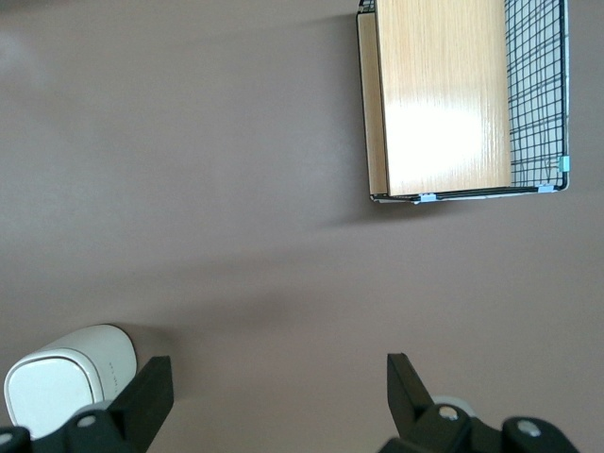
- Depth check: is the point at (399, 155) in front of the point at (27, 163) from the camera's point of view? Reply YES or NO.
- YES
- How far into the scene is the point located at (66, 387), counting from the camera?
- 50.3 cm
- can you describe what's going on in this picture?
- a wire basket with light wood-look boards or blocks in it sits at the top right of a plain greyish-brown surface. a white rounded container lies on its side at the lower left. black gripper parts poke in along the bottom edge.
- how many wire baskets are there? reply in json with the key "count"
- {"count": 1}
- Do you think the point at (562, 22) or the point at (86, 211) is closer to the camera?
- the point at (562, 22)
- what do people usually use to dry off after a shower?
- a towel
